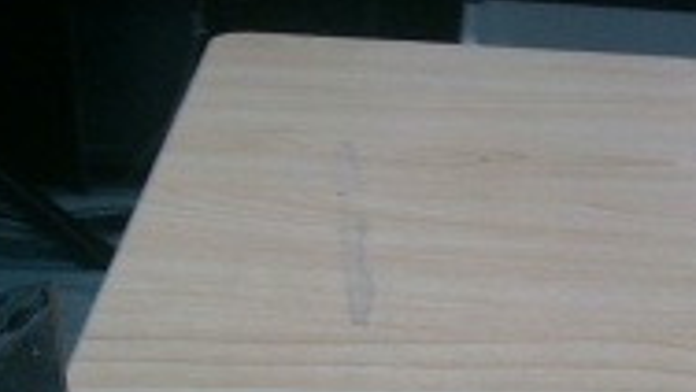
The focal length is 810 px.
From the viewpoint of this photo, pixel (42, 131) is 142.4 centimetres away.
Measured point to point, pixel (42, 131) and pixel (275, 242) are 124.1 centimetres apart.
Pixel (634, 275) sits 28.2 centimetres from the camera.
